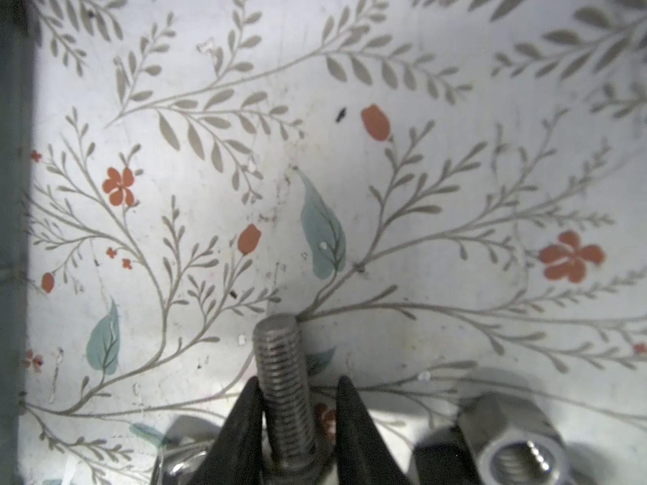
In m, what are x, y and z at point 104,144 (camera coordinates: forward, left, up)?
(0.083, 0.073, 0.031)

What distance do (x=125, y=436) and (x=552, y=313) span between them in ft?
0.54

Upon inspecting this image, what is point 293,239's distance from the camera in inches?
3.39

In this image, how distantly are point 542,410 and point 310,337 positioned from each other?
76mm

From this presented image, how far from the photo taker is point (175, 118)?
0.08 meters

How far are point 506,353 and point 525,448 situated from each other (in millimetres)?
26

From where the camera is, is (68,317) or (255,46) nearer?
(255,46)

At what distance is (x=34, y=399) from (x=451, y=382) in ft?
0.56

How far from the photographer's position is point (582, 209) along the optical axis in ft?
0.26

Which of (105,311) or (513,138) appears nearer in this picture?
(513,138)

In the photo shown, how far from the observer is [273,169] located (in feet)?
0.27

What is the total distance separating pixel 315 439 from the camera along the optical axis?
0.09 meters

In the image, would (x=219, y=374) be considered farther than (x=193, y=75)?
Yes

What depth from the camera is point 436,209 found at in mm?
81

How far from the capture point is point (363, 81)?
7.5 centimetres

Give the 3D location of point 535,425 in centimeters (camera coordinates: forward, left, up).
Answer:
(8.4, -6.0, -4.8)

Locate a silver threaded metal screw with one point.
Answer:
(280, 364)

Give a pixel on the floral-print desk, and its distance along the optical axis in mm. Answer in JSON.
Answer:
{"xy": [430, 168], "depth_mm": 79}

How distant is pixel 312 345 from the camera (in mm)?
94
